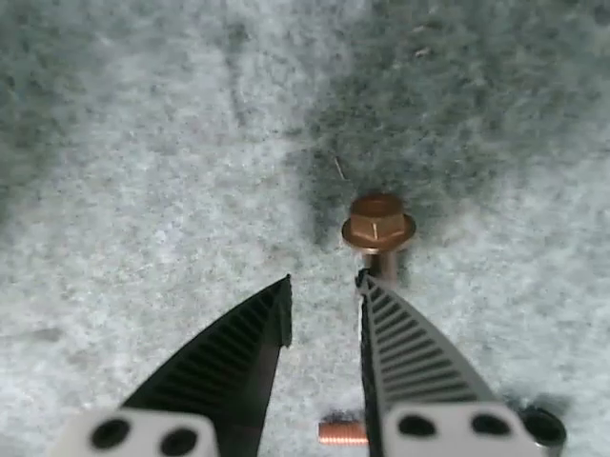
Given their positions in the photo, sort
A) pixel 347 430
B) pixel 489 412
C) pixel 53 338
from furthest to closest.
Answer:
pixel 347 430
pixel 53 338
pixel 489 412

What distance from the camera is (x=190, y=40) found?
10.4 centimetres

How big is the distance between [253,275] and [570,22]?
10.9 cm

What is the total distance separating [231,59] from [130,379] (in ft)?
0.370

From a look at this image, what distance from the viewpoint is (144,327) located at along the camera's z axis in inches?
5.57

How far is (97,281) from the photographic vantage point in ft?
0.437

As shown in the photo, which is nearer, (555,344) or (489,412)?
(489,412)

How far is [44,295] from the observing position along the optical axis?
13.4 centimetres

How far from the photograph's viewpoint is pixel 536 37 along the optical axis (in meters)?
0.107

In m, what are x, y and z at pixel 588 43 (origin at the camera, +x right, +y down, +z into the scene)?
(0.072, -0.047, 0.108)

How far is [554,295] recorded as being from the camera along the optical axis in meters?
0.143

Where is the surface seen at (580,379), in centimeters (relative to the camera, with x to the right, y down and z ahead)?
(10.3, 5.7, 16.1)

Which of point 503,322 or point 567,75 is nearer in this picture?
point 567,75

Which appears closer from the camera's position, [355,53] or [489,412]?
[489,412]

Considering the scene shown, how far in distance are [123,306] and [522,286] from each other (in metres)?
0.129

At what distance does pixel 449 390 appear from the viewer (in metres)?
0.083

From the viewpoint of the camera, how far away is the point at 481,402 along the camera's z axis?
0.079m

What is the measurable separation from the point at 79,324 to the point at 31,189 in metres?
0.046

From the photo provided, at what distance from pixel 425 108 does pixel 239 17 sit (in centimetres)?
5.2

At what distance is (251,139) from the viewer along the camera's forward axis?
11.6 cm

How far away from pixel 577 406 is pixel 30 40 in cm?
21.6

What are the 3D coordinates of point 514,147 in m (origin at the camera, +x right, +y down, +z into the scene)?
(0.058, -0.022, 0.119)

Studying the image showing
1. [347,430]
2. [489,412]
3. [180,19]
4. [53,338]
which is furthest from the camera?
[347,430]
